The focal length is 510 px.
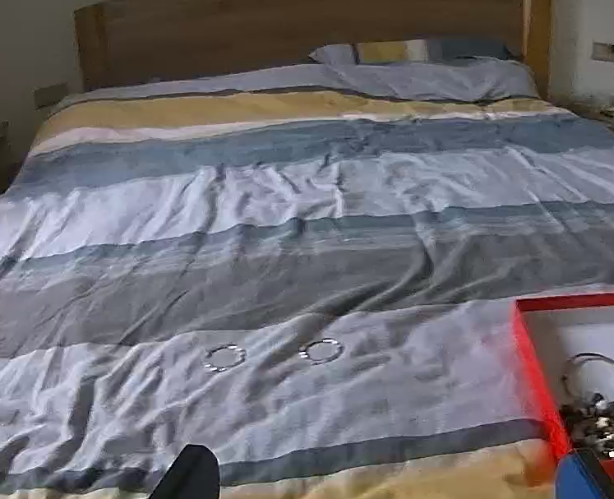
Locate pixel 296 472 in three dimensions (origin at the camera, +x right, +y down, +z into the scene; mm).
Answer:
(-12, 166, 355)

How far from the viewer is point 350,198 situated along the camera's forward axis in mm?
833

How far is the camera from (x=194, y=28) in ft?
5.765

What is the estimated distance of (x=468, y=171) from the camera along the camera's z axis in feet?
3.016

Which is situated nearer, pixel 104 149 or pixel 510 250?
pixel 510 250

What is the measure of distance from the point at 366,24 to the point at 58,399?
1693mm

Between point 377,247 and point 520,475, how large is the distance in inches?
15.55

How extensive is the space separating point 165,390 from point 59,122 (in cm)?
132.5

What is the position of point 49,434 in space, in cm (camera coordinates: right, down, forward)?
(-24.6, 16.0, 40.6)

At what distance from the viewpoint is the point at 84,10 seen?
1.700 m

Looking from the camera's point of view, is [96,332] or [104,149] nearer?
[96,332]

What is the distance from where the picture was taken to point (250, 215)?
800 millimetres

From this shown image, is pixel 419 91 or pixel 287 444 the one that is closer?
pixel 287 444

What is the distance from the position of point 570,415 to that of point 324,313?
271mm

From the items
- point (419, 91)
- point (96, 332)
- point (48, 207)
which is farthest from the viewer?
point (419, 91)

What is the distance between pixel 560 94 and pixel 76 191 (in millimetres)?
1860

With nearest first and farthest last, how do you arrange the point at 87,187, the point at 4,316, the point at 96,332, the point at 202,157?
the point at 96,332 → the point at 4,316 → the point at 87,187 → the point at 202,157

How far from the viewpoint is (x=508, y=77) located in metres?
1.572

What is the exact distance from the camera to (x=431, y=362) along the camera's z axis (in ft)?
1.487

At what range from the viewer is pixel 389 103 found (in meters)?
1.504

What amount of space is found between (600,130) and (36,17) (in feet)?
6.864

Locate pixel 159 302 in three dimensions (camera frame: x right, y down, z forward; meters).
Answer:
(-0.180, 0.059, 0.596)

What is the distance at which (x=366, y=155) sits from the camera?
1.060 m
